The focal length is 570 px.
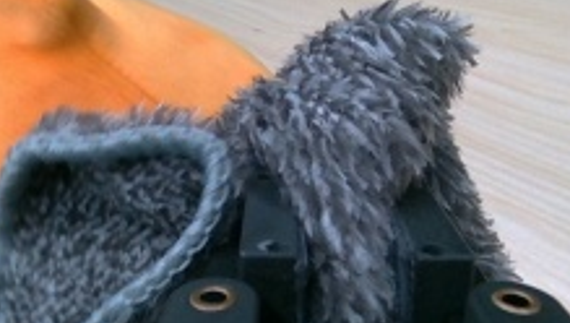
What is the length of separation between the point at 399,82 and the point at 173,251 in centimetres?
4.5

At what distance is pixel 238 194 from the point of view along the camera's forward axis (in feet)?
0.300

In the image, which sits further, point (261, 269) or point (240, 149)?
point (240, 149)

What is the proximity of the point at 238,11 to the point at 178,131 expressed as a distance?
41.3 cm

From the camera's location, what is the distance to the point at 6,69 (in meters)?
0.125

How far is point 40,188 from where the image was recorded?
99 mm

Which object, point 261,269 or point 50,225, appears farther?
point 50,225

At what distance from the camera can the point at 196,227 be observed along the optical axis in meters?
0.088

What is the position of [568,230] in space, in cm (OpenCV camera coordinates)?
(11.6, 2.8, 23.2)

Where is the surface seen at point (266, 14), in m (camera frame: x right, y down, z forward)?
(-0.015, -0.122, 0.469)

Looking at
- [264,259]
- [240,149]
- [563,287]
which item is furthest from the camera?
[563,287]

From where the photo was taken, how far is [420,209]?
0.084 meters

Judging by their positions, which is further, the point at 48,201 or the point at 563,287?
the point at 563,287

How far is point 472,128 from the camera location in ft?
0.968

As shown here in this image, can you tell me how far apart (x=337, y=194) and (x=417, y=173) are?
15 millimetres

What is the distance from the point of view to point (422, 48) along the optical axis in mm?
95

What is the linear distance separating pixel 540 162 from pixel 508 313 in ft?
0.719

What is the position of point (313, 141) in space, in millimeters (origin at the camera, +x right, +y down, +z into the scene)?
(4, -3, 87)

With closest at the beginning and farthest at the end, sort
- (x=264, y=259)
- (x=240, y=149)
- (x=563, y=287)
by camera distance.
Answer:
(x=264, y=259), (x=240, y=149), (x=563, y=287)

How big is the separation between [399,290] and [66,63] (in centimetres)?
10.4

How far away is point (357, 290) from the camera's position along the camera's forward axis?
7.7cm

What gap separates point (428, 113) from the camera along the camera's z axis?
0.092 meters
